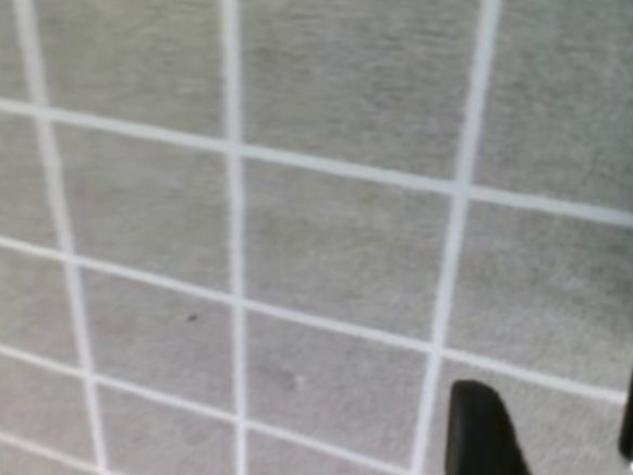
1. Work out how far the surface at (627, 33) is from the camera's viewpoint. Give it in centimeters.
Roughly 11.1 cm
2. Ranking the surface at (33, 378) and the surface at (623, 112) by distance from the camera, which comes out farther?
The surface at (33, 378)
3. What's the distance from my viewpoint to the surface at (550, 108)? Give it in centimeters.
Roughly 11.9 cm
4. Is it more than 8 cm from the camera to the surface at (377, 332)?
Yep
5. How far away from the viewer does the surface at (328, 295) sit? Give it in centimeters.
Roughly 15.2 cm
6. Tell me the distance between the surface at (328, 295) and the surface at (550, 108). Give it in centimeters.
Roughly 6.2 cm
